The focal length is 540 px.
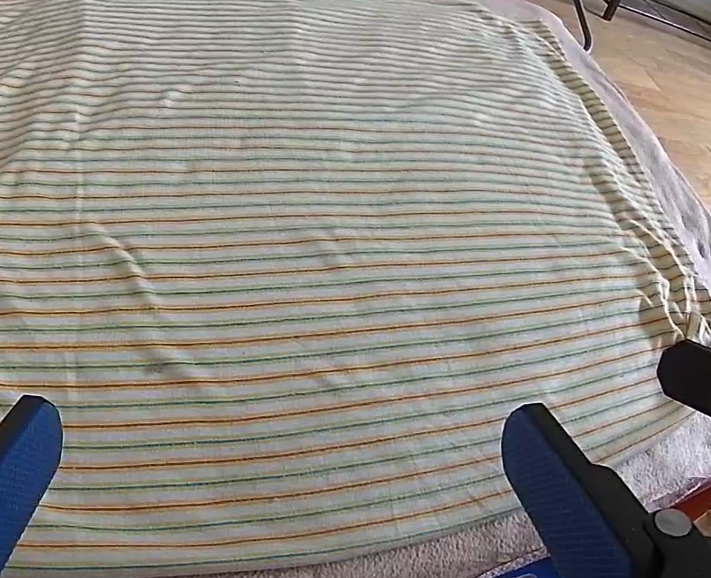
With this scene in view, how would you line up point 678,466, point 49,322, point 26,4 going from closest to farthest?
point 49,322
point 678,466
point 26,4

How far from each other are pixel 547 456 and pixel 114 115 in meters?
0.311

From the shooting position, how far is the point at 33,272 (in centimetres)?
23.4

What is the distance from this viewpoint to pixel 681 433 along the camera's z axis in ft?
0.956

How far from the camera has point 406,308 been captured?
0.279 m

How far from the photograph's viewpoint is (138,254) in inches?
10.08

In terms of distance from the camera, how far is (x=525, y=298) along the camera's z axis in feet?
1.002

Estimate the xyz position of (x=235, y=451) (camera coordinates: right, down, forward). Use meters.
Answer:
(-0.049, 0.069, 0.220)

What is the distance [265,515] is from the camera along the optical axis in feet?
0.683

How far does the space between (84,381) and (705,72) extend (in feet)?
7.172

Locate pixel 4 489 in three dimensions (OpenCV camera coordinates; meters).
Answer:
(-0.059, 0.036, 0.076)

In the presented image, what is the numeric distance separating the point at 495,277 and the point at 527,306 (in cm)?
2.6

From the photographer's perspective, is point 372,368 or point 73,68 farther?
point 73,68

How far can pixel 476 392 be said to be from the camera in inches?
10.48

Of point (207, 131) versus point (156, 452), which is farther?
point (207, 131)

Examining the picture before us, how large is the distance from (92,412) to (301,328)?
0.343 feet

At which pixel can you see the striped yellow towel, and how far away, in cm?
(258, 257), 27.4 cm

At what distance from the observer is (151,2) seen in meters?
0.383
